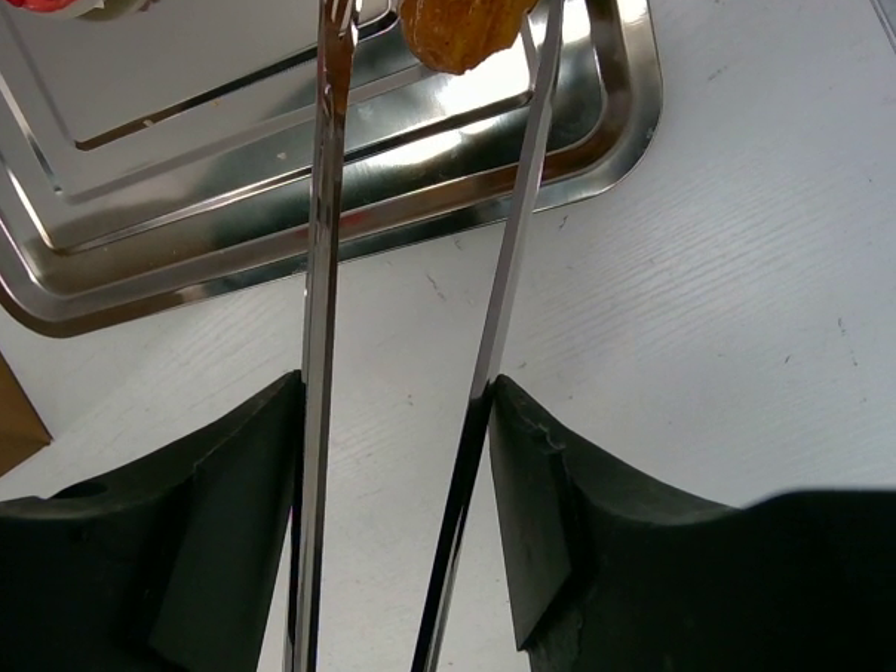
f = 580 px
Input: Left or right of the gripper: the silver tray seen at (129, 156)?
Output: From what I can see, left.
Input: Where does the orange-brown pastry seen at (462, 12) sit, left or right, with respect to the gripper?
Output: Confirmed: right.
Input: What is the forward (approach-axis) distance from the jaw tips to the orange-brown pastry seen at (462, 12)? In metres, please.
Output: It's 0.130 metres.
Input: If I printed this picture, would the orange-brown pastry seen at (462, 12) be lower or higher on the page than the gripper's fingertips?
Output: In the picture, the orange-brown pastry seen at (462, 12) appears higher than the gripper's fingertips.
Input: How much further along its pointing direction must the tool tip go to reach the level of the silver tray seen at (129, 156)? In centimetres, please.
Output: Approx. 15.6 centimetres.
